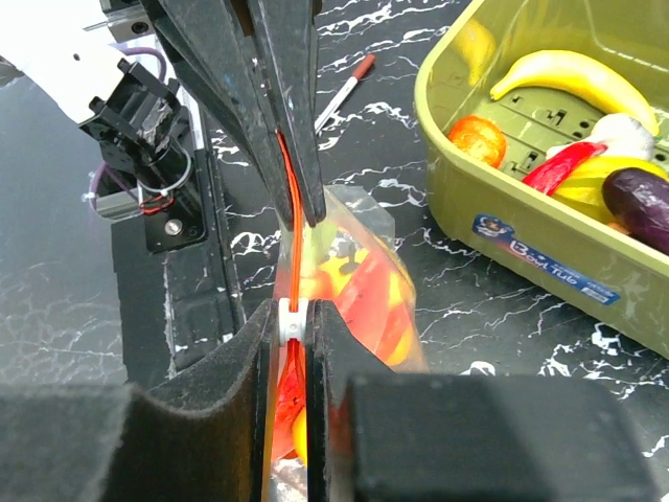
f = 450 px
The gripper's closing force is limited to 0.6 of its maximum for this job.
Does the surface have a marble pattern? Yes, it is dark with white marble-like veins.
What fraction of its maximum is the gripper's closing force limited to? 0.6 of its maximum
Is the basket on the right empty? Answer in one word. No
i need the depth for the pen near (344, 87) Maybe 55.0 cm.
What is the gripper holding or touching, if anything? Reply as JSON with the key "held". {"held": "orange drawstring cord with a white toggle, attached to a clear bag"}
